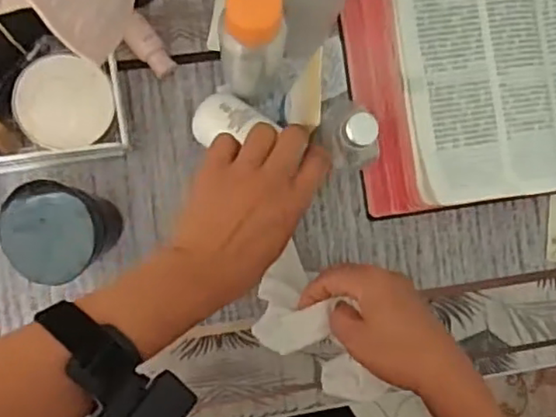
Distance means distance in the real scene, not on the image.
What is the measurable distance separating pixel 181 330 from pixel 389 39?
29.5 cm

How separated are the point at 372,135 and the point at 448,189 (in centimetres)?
10.0

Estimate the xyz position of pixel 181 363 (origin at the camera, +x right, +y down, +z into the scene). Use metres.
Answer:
(-0.079, 0.129, 0.525)

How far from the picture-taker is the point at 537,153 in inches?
20.60

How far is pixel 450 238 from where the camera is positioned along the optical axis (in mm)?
549

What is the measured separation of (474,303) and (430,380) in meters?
0.185

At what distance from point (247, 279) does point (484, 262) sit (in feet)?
0.806

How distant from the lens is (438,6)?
51.7 cm

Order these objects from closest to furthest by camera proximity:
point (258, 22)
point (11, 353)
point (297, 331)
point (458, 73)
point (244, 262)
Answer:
point (11, 353) < point (258, 22) < point (244, 262) < point (297, 331) < point (458, 73)

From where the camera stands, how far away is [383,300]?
40.9 cm

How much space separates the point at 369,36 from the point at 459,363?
0.286 meters

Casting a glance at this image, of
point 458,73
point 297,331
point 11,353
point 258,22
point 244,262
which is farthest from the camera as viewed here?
point 458,73

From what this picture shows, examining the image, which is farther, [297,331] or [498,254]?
[498,254]

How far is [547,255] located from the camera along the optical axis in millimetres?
560

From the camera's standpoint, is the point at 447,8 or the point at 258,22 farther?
the point at 447,8

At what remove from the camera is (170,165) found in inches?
20.93

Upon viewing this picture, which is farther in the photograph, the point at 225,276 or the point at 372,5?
the point at 372,5

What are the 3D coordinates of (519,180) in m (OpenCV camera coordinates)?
(0.207, -0.024, 0.516)

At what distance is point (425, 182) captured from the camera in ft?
1.652

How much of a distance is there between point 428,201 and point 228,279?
19.0 centimetres

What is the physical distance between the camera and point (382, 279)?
420mm

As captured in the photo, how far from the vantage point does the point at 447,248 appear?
0.549 m

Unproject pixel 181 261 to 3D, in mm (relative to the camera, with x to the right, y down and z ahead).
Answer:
(-59, 33, 393)
